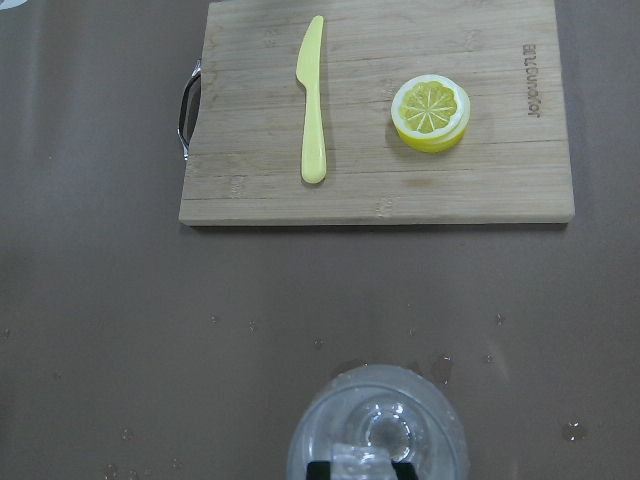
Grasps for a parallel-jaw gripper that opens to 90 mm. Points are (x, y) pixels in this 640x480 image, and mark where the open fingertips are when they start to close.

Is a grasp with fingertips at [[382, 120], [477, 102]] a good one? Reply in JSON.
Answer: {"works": true}

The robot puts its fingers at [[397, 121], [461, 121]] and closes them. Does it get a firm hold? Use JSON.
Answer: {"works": false, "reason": "too_narrow"}

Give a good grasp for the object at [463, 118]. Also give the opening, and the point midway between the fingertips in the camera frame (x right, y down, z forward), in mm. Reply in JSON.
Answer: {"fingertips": [[380, 119], [481, 116]], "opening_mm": 83, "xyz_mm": [92, -102, 390]}

